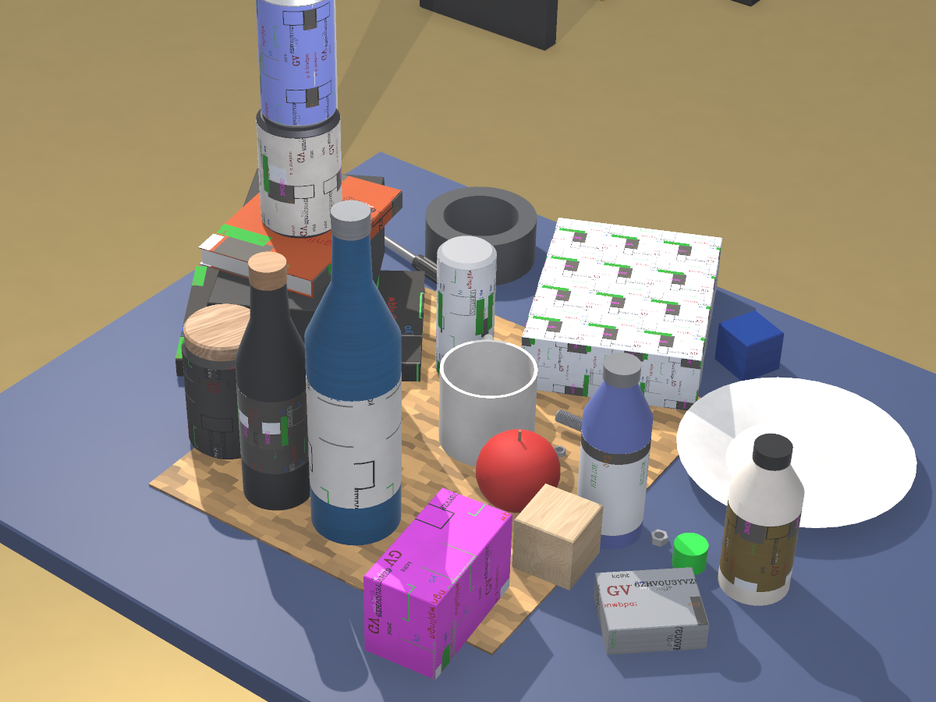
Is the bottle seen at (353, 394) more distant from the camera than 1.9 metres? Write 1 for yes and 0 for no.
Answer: 0
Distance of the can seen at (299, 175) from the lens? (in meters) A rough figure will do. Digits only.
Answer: 1.7
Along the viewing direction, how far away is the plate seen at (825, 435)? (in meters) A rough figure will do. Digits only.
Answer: 1.7
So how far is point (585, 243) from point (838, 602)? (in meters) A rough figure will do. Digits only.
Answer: 0.5
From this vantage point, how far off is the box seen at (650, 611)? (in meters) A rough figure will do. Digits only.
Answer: 1.5
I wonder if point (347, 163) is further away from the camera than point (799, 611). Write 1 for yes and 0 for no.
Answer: 1
